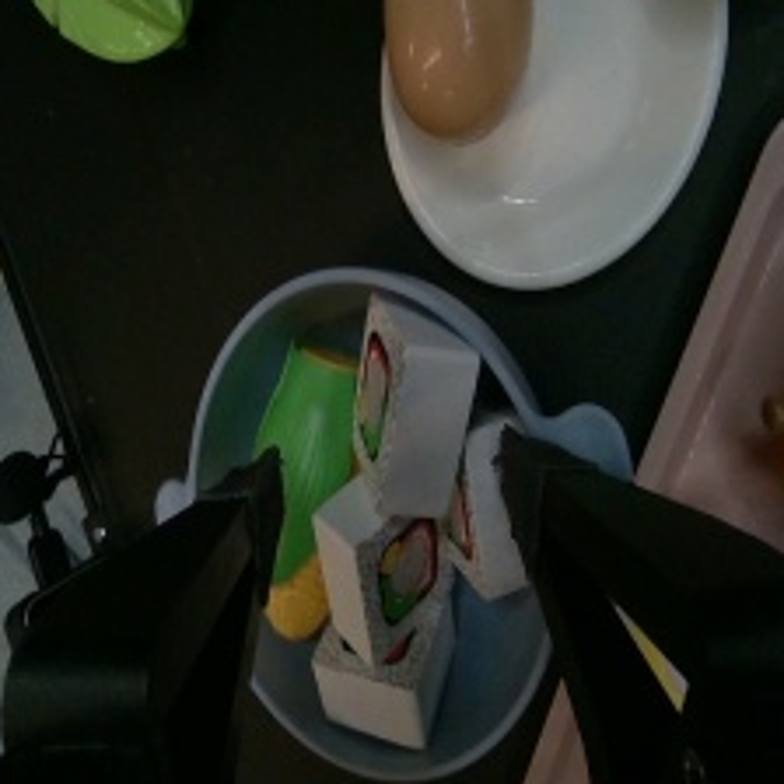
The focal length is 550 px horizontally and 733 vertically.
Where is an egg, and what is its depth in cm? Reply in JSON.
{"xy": [460, 26], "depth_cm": 14.3}
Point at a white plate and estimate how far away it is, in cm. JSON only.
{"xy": [614, 106], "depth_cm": 16.1}
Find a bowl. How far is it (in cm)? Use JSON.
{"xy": [477, 719], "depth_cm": 16.0}
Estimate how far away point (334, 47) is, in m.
0.198
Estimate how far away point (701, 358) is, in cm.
15.7
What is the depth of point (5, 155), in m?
0.277
